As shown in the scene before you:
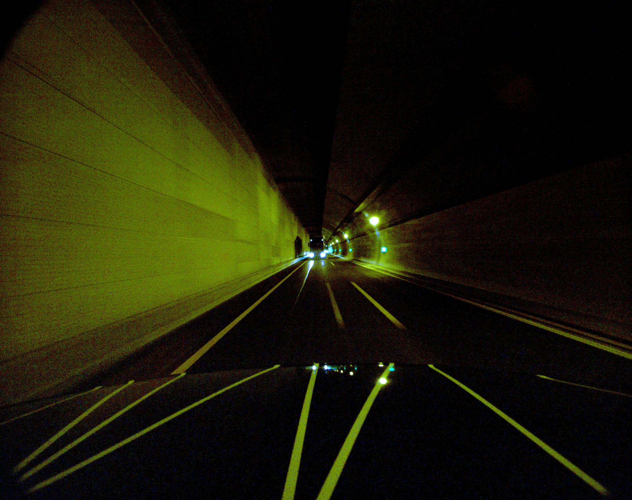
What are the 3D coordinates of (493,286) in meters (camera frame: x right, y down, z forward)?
(5.41, 1.03, 6.80)

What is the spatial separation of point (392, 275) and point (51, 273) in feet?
42.7

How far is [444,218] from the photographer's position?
945cm

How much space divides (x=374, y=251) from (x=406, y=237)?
26.6 ft

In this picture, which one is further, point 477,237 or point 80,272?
point 477,237

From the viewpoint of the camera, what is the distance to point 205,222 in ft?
25.3

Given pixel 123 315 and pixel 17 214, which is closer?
pixel 17 214

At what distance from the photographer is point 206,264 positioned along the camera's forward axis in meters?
7.61

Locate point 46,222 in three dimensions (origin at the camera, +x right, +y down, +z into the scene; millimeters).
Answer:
(-3879, -426, 3183)

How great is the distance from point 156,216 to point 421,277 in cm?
1096

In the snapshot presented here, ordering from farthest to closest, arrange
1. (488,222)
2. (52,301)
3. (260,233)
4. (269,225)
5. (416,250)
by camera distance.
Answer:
1. (269,225)
2. (260,233)
3. (416,250)
4. (488,222)
5. (52,301)

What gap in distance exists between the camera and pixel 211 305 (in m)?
6.15

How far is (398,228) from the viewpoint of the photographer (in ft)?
48.6

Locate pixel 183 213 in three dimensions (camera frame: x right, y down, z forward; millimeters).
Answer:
(-3884, -1112, 6432)

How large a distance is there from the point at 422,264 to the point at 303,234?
152ft

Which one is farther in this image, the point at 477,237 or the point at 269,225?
the point at 269,225

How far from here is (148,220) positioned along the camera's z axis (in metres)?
5.11

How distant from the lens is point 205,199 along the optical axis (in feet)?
25.3

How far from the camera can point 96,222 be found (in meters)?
3.90

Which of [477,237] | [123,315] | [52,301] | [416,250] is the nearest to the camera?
[52,301]

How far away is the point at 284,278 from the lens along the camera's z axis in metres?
13.4

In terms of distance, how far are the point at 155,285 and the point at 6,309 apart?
2.47 meters

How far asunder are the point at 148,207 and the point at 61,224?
1840 millimetres
